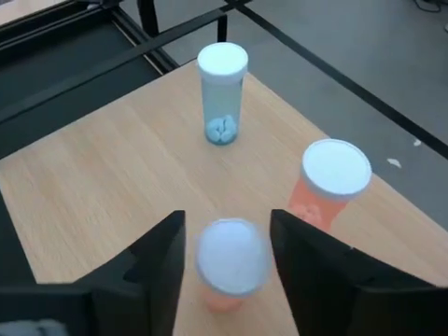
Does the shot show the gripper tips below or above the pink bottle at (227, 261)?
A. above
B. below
A

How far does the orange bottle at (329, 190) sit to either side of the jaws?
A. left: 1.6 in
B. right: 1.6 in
B

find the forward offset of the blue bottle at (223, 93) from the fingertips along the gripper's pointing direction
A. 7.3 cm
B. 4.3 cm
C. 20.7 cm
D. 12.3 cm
A

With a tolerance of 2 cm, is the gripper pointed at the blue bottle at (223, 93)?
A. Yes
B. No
B

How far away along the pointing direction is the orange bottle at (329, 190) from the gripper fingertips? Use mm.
9 mm

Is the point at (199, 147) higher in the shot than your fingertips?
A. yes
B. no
A

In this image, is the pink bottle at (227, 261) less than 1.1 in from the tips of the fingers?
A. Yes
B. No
A

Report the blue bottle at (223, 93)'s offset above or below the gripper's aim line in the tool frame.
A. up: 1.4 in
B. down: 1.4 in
A

